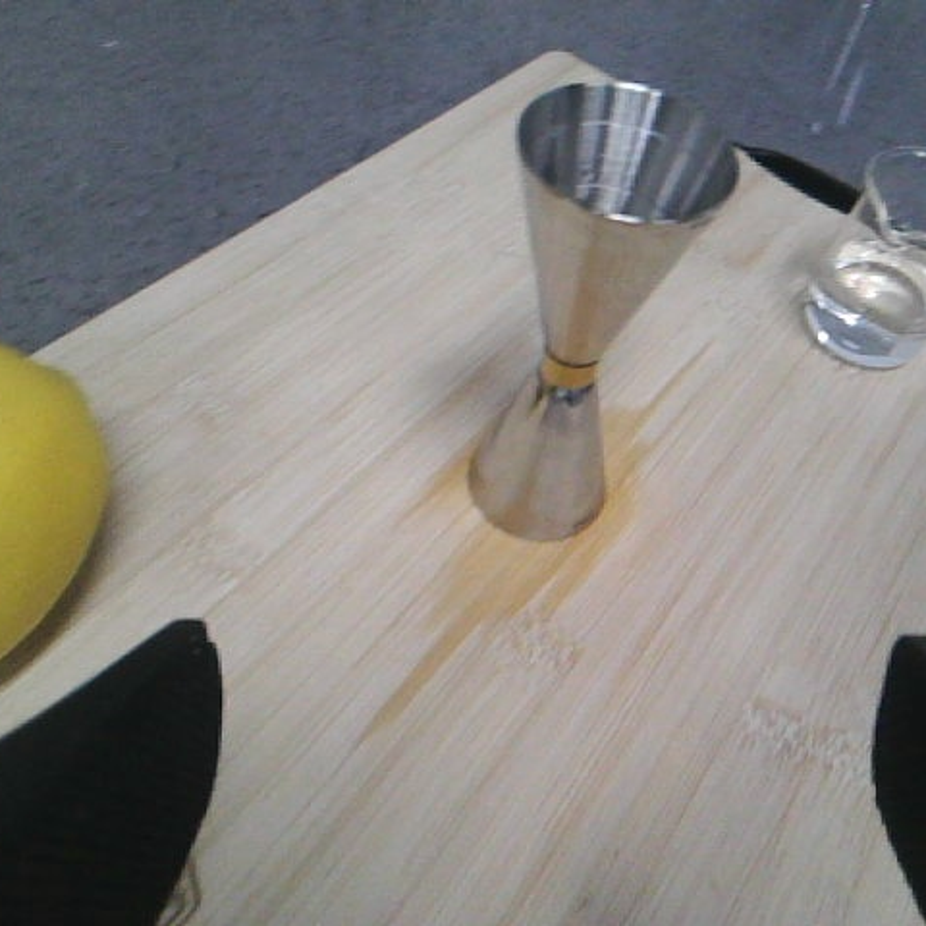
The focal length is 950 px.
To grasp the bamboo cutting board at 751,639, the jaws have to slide right.
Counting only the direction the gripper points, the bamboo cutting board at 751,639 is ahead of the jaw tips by 12.2 cm.
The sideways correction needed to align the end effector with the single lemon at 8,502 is 10.6 cm left.
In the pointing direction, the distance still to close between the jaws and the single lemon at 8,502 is 7.5 cm.
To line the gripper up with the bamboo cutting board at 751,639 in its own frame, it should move 5.4 cm right and 7.2 cm down.
